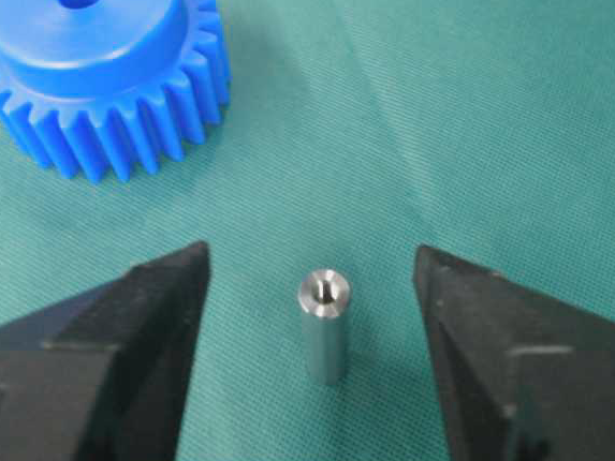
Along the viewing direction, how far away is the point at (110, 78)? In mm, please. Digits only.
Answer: 203
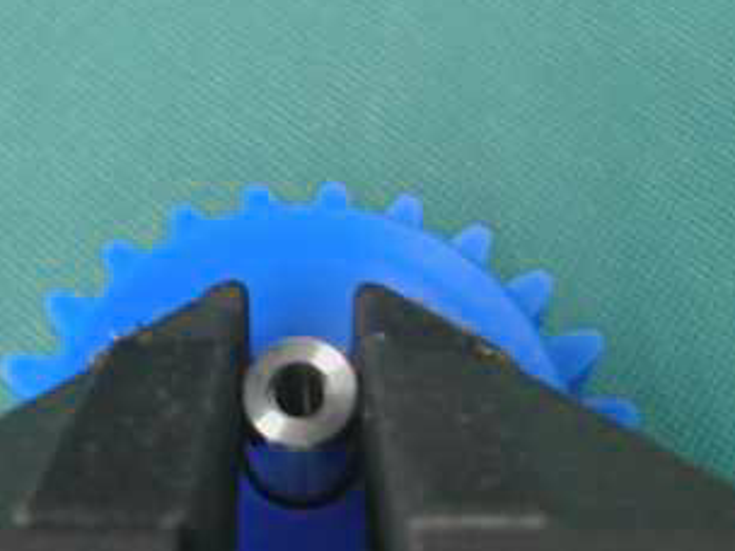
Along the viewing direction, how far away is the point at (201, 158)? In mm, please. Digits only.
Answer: 232
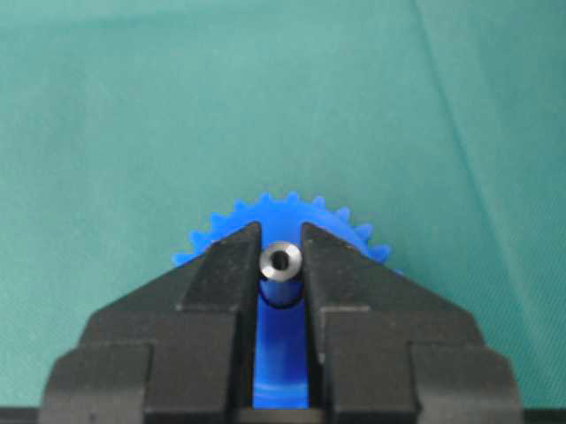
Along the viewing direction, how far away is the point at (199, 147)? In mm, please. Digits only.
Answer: 244
